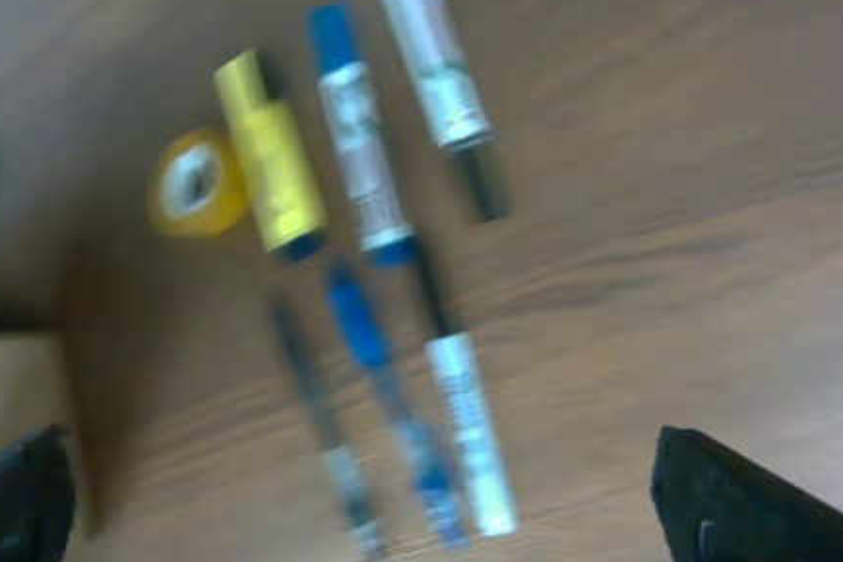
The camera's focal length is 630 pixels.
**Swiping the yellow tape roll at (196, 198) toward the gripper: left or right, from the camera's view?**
right

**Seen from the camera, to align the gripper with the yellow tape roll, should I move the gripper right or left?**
left

